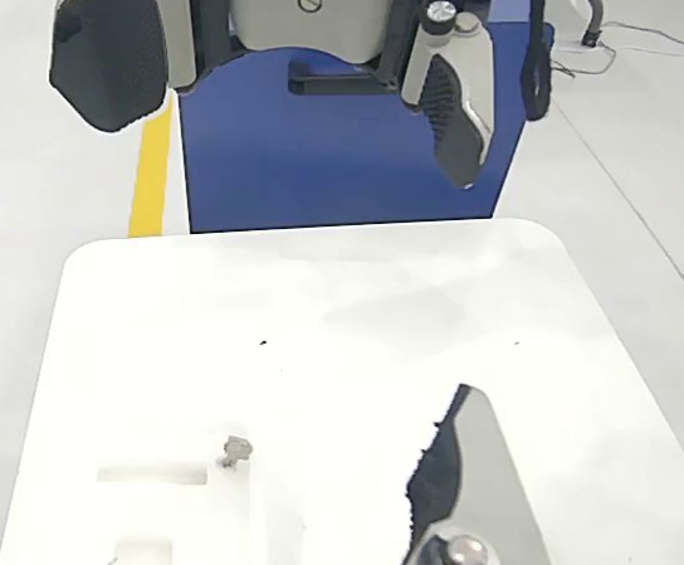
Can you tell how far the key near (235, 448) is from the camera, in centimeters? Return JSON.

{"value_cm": 50.9}

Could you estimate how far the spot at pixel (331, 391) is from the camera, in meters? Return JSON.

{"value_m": 0.617}

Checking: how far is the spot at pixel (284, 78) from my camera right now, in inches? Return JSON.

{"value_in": 29.1}

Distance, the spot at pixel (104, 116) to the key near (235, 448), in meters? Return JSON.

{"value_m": 0.353}

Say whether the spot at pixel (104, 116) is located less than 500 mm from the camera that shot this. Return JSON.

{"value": true}

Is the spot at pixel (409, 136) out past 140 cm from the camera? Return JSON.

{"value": false}

